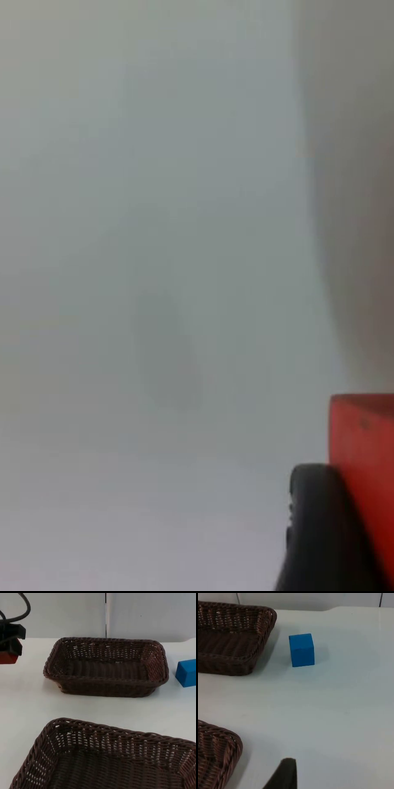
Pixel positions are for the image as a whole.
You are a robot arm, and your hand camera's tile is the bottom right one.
Let's figure out how wide the blue cube located at x=302, y=650 is.
Options: 5.1 cm | 8.4 cm
5.1 cm
Where along the depth axis is the blue cube located at x=302, y=650, counting from the camera?
Options: 32.7 cm | 54.8 cm | 91.8 cm | 154.0 cm
54.8 cm
